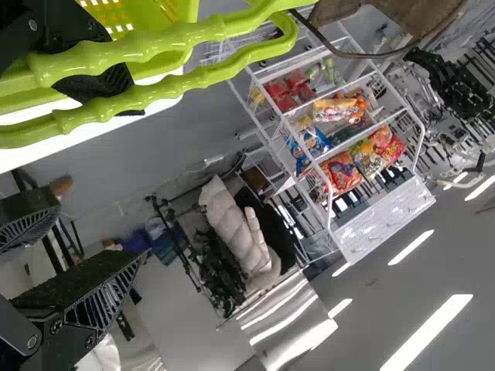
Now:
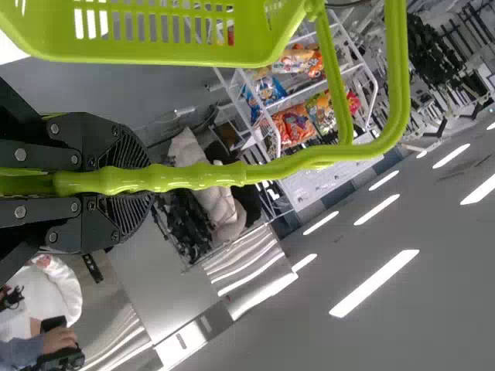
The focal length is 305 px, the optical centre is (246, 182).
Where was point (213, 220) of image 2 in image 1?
[246, 269]
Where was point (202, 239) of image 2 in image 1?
[237, 291]
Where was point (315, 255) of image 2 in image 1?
[351, 300]
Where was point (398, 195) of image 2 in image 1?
[432, 230]
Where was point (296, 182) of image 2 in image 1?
[348, 233]
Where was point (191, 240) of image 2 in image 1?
[226, 292]
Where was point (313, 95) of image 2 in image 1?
[357, 142]
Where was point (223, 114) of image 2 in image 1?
[251, 160]
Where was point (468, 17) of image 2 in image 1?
[482, 50]
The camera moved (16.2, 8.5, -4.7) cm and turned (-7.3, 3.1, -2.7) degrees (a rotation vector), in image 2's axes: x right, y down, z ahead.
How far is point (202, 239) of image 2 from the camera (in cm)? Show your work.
Match in image 1: (237, 291)
Lens distortion: small
Without the rotation = (237, 291) rotated by (7.3, -3.1, 2.7) degrees = (217, 248)
Parallax in x = 217 - 202 = 15 px
Pixels from centre = 217 - 246 = -29 px
Depth = (focal length × move right - pixels from centre × move ahead) / parallax = (305 × 16.2 - (-29) × (-4.7)) / 15 = (4941 - 136.3) / 15 = 4804.7 / 15 = 320.3 cm
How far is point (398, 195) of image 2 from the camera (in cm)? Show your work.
Match in image 1: (432, 230)
Lens distortion: small
Without the rotation = (432, 230) rotated by (7.3, -3.1, 2.7) degrees = (406, 198)
Parallax in x = 406 - 398 = 8 px, too small to triangulate
Depth by eye ≈ 629.0 cm
